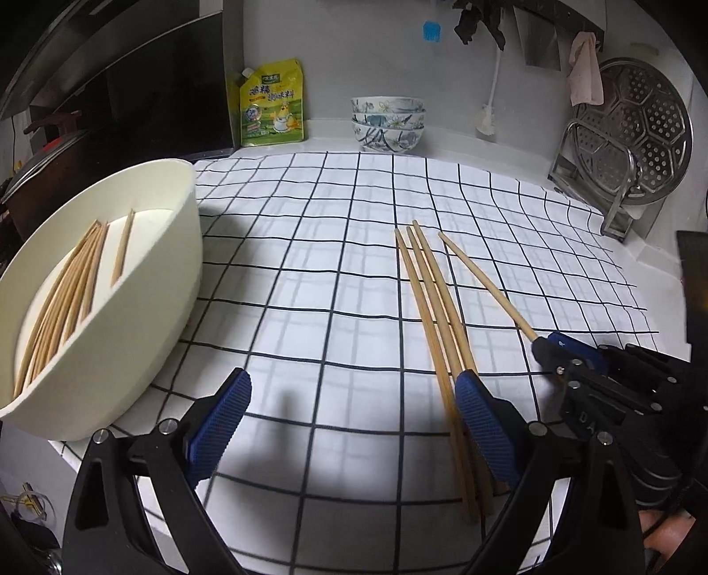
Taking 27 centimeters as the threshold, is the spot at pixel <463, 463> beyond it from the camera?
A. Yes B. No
B
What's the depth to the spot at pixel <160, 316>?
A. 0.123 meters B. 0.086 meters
A
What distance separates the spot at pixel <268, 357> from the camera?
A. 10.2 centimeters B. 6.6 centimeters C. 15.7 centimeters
C
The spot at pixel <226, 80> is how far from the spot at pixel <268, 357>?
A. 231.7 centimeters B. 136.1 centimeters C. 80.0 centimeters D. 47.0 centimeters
D
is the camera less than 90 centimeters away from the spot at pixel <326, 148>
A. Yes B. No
A
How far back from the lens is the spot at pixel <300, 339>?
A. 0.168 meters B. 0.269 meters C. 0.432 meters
A
